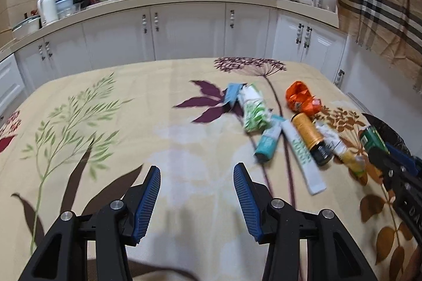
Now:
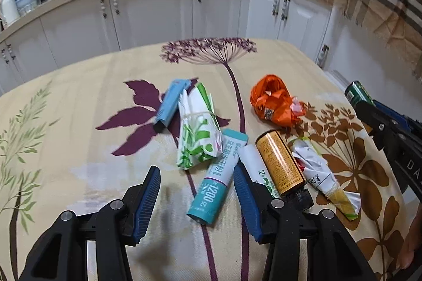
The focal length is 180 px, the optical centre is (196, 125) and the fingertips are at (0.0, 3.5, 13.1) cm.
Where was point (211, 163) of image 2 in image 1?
[265, 129]
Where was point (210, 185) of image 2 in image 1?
[267, 138]
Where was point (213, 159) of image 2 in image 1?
[267, 125]
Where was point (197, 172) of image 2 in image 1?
[255, 135]
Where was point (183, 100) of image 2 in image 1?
[243, 91]
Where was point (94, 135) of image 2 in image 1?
[172, 110]
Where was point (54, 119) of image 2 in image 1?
[129, 98]
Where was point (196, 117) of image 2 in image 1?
[254, 101]
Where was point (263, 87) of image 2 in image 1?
[294, 88]
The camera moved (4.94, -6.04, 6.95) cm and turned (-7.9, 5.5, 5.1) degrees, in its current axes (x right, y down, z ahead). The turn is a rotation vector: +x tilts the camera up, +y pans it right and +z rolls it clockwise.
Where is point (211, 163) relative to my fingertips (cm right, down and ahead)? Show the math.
Match in image 1: (265, 129)
Lens distortion: small
With the camera's turn undone = (265, 129) rotated by (7.9, -5.5, -5.1) degrees = (245, 99)
Parallax in y = 99 - 163 = -64 px
Pixels from centre = 99 - 125 = -26 px
Depth = (focal length * move down - pixels from centre * move ahead) / parallax = (180 * (-6.04) - (-26) * 6.95) / (-64) = (-1087.2 - (-180.7)) / (-64) = -906.5 / (-64) = 14.2 cm
Right of the camera = (x - centre x) * depth / focal length = (211 - 196) * 14.2 / 180 = 1.2 cm
Down from the camera = (y - centre y) * depth / focal length = (163 - 125) * 14.2 / 180 = 3.0 cm
Offset = (right, down, depth) - fingertips = (1.2, 3.0, 14.2) - (0.0, 3.5, 13.1) = (1.2, -0.5, 1.1) cm
Is that point where the fingertips would close? maybe
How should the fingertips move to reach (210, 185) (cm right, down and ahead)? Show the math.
Match in image 1: (267, 138)
Lens distortion: small
With the camera's turn undone = (267, 138) rotated by (7.9, -5.5, -5.1) degrees = (248, 108)
Parallax in y = 108 - 185 = -77 px
Pixels from centre = 108 - 125 = -17 px
Depth = (focal length * move down - pixels from centre * move ahead) / parallax = (180 * (-6.04) - (-17) * 6.95) / (-77) = (-1087.2 - (-118.15)) / (-77) = -969.05 / (-77) = 12.6 cm
Right of the camera ~ 1.0 cm
Down from the camera ~ 4.4 cm
Offset = (right, down, depth) - fingertips = (1.0, 4.4, 12.6) - (0.0, 3.5, 13.1) = (1.0, 0.9, -0.5) cm
Is that point where the fingertips would close? yes
